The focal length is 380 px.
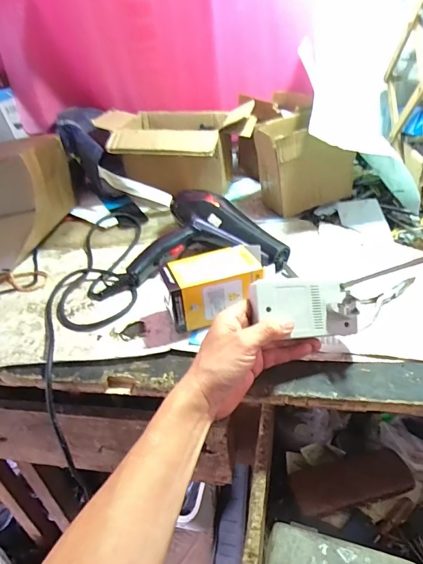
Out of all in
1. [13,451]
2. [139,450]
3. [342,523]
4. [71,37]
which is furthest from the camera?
[71,37]

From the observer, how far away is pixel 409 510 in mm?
452

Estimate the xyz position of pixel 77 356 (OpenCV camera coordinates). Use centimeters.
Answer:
(-16.9, 9.4, 48.4)

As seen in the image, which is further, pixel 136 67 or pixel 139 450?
pixel 136 67

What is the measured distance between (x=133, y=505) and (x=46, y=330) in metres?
0.303

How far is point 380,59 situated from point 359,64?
42 mm

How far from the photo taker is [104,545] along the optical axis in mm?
260

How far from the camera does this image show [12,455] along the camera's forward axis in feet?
1.910

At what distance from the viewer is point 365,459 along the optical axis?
1.616 ft

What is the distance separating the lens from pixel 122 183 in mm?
734

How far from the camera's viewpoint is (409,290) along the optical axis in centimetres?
51.2

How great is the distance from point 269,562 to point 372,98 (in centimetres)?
86.3

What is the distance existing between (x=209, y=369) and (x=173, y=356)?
11.2 centimetres

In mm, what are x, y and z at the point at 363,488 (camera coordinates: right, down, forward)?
(182, 247, 459)

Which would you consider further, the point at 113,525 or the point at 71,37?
the point at 71,37

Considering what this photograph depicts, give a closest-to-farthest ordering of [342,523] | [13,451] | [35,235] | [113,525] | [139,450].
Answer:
[113,525] < [139,450] < [342,523] < [13,451] < [35,235]

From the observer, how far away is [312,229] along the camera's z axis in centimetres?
65.8

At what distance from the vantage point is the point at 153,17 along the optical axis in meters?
0.738

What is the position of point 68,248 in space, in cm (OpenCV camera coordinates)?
(-26.5, -6.1, 71.3)

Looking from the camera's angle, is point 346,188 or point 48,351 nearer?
point 48,351

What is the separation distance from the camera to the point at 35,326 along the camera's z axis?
53.6cm

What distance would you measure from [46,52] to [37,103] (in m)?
0.111

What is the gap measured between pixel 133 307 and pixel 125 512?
30.4 cm
